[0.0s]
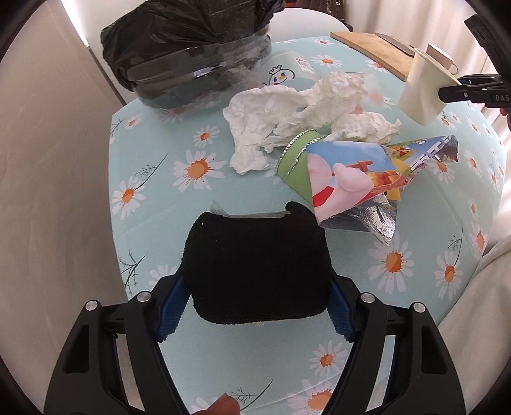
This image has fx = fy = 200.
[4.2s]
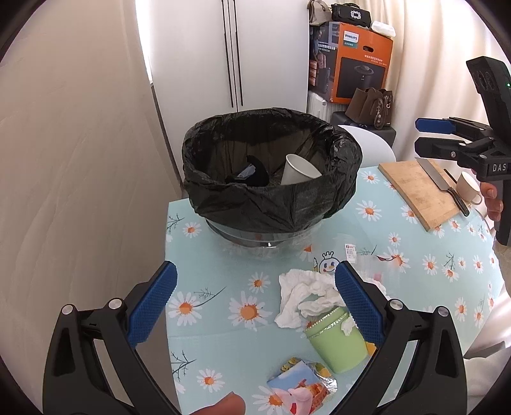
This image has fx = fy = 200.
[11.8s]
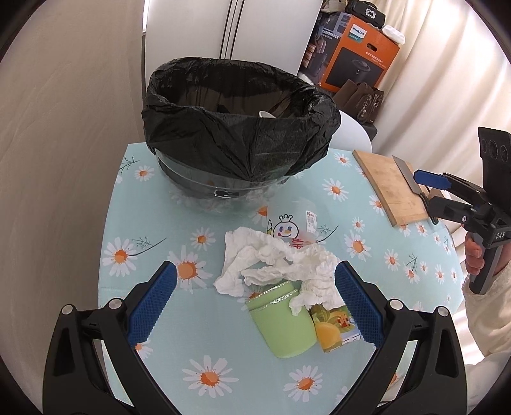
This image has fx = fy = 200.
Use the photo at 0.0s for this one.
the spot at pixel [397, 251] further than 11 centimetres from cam Yes
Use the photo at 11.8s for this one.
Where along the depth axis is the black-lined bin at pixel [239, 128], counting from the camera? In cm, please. 15.7
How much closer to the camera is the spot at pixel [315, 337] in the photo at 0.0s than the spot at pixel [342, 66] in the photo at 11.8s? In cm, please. 68.1
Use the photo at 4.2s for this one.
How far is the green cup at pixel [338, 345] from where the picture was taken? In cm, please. 20.4
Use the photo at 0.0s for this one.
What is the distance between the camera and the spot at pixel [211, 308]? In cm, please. 8.8
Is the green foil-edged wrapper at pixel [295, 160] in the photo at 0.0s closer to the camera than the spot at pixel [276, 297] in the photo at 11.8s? Yes
